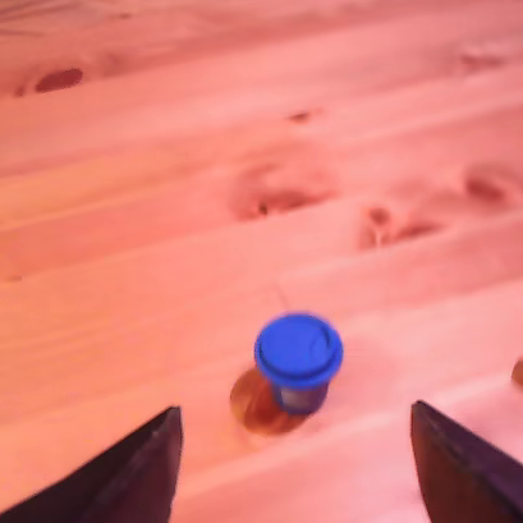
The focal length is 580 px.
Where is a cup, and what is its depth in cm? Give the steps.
Location: (299, 349)
Endpoints: (276, 401), (315, 316)
Apparent span = sqrt((315 - 276)^2 + (401 - 316)^2) = 94 px
Physical span: about 4.2 cm
Distance = focal length * physical span / apparent span = 580 * 4.2 / 94 = 25.9 cm
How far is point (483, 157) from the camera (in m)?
0.369
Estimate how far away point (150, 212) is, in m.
0.353
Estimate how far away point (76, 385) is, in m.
0.280
